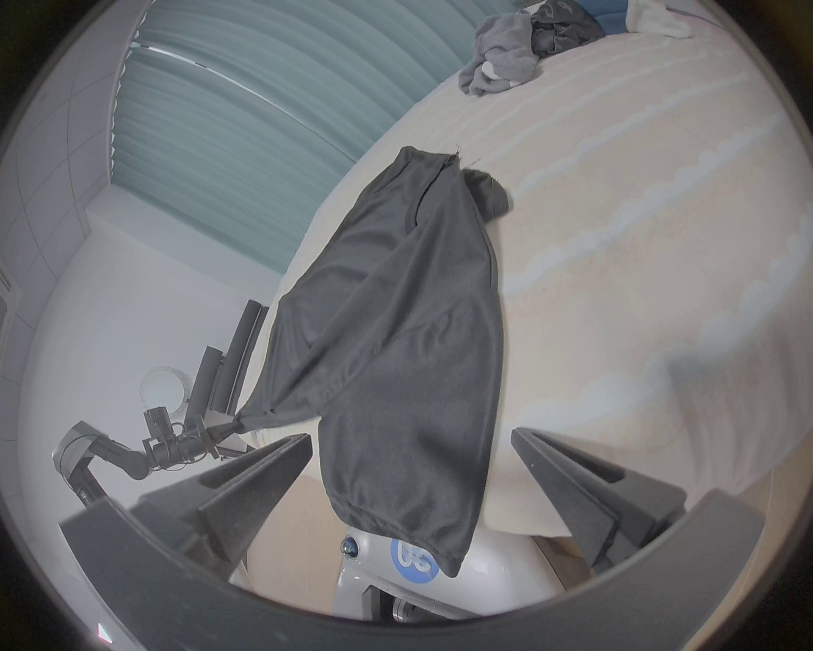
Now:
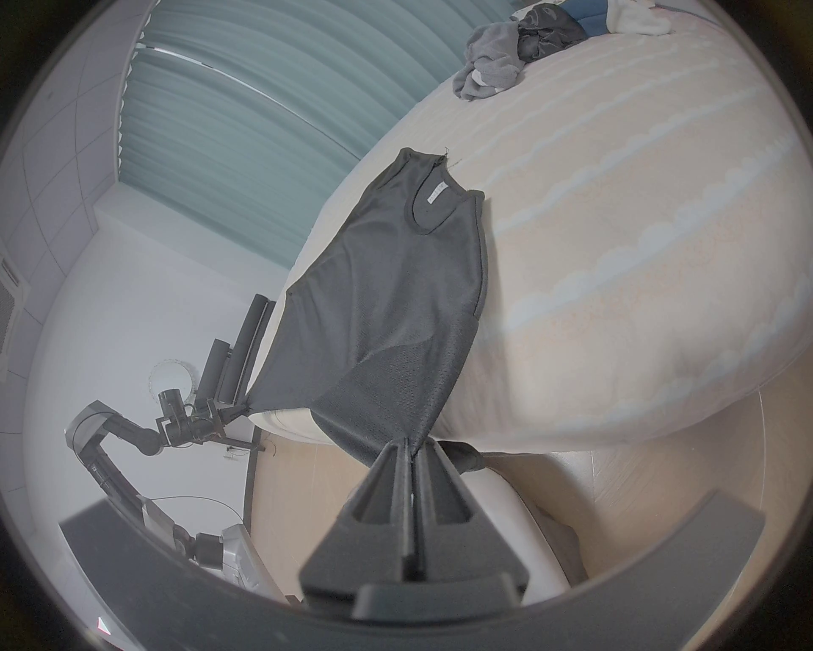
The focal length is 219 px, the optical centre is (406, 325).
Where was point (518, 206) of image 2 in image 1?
[573, 225]
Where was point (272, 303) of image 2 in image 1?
[265, 309]
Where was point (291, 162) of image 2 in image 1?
[285, 164]
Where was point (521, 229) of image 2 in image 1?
[584, 261]
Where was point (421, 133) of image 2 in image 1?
[423, 131]
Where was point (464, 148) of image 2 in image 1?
[481, 145]
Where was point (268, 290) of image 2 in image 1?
[261, 296]
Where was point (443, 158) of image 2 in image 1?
[455, 157]
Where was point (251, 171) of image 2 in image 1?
[244, 174]
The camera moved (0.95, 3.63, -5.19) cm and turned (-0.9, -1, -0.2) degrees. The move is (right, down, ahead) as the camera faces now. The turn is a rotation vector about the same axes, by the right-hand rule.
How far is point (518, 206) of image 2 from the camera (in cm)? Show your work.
In image 1: (573, 225)
Lens distortion: too large to triangulate
Depth ≈ 15.1 cm
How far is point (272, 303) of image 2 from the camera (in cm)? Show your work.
In image 1: (265, 309)
Lens distortion: too large to triangulate
Depth ≈ 219.3 cm
